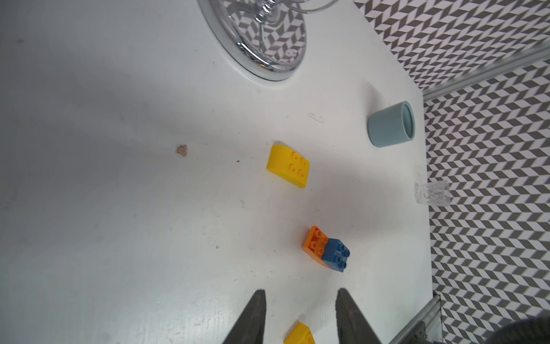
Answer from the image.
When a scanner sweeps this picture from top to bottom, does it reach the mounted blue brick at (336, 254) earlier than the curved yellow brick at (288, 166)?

no

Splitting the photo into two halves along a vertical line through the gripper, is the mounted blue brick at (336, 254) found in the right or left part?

right

